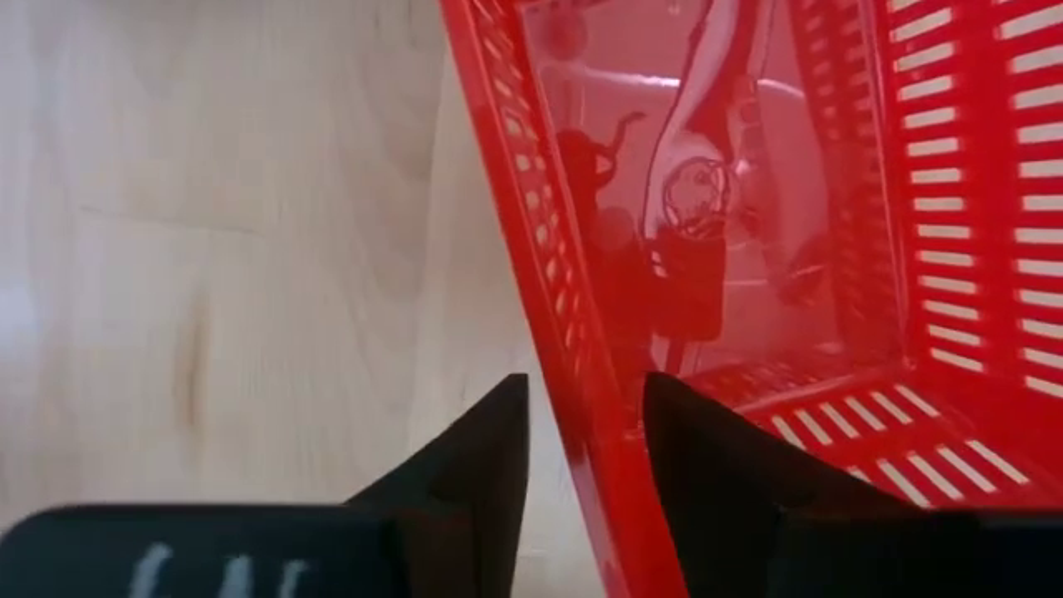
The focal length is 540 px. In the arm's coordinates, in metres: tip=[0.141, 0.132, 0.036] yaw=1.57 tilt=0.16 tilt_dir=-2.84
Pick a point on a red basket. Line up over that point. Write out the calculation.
Red basket: at (806, 258)
Where the gripper would land: (577, 354)
Offset right in the picture ≈ 0.059 m
Offset up in the picture ≈ 0.023 m
Picture right, in the arm's axes = (cos(yaw), sin(yaw)) = (cos(1.57), sin(1.57)) = (0.001, 1.000)
Picture up, in the arm's axes = (-sin(yaw), cos(yaw)) = (-1.000, 0.001)
Move = offset right * picture right + offset up * picture up = 0.059 * (0.001, 1.000) + 0.023 * (-1.000, 0.001) = (-0.023, 0.059) m
Goal = tip + move = (0.141, 0.132) + (-0.023, 0.059) = (0.118, 0.191) m
Distance to move = sqrt((-0.023)^2 + 0.059^2) = 0.063 m
Already lined up (within 0.02 m)? 0.063 >= 0.02, so no
